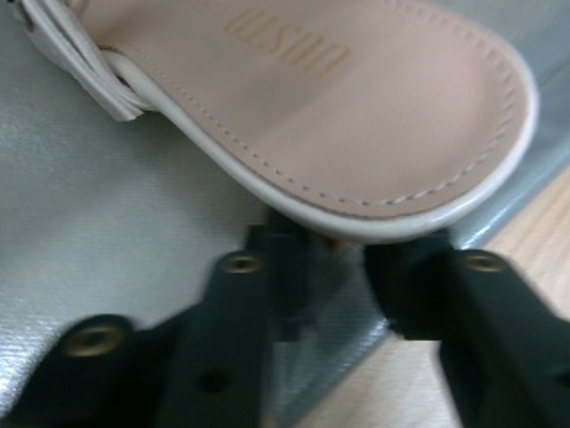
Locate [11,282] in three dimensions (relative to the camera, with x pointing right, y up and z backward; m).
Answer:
(-0.081, -0.020, -0.120)

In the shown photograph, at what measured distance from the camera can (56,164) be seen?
0.131 meters

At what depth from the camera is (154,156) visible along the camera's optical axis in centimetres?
12.0

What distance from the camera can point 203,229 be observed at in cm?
11.2

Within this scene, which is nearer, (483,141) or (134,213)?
(483,141)

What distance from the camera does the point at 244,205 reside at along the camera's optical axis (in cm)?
11.7

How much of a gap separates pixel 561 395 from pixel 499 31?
0.157 m

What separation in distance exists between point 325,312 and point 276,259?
0.032 meters

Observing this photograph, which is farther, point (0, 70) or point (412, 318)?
point (0, 70)

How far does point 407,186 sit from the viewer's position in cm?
8.0

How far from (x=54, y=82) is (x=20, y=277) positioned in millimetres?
63

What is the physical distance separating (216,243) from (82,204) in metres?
0.049

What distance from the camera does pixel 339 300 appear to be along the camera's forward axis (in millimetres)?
107

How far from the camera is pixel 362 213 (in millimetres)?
78

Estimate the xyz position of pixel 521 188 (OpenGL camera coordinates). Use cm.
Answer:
(8.6, 0.9, -13.4)

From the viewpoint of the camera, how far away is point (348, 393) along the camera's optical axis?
114mm

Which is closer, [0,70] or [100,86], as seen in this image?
[100,86]

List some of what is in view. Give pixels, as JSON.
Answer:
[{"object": "pale pink slingback heeled shoe", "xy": [364, 98]}]
